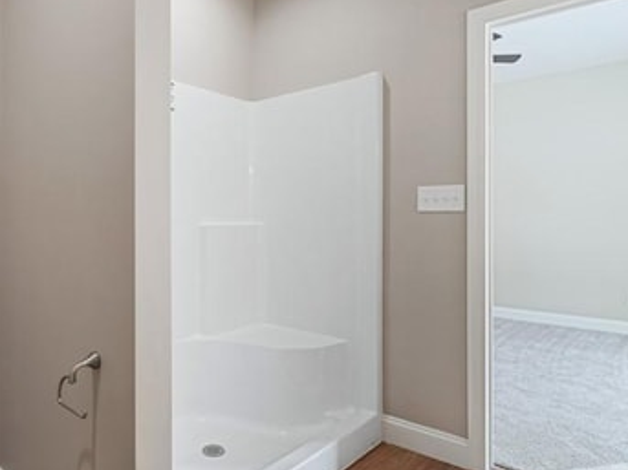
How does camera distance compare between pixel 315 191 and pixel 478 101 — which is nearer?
pixel 478 101

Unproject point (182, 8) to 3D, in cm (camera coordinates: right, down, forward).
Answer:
(-74, -126, 250)

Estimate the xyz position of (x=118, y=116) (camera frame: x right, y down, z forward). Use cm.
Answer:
(-55, -33, 123)

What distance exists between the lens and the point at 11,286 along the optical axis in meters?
1.67

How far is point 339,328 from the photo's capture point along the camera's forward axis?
271 centimetres

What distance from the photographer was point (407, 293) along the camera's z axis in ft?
8.34

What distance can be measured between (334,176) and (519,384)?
217cm

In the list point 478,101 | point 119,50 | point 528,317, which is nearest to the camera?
point 119,50

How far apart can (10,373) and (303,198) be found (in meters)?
1.78

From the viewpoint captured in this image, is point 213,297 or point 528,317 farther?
point 528,317

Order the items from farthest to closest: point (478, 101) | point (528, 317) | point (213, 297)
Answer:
1. point (528, 317)
2. point (213, 297)
3. point (478, 101)

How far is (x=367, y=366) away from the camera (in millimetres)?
2610

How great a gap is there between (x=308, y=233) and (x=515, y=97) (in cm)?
423

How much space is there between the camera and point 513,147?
6.06m

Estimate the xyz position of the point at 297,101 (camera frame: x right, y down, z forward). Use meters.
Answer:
(-0.12, -0.80, 2.83)

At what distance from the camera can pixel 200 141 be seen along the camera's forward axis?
266 centimetres

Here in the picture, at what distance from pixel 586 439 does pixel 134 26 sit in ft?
9.81

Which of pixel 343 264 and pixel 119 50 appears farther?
pixel 343 264

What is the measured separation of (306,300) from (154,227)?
5.56 ft

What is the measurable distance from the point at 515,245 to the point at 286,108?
414cm

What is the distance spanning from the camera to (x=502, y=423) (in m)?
3.00

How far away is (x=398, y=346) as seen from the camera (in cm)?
258

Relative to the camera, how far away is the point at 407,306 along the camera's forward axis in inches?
100
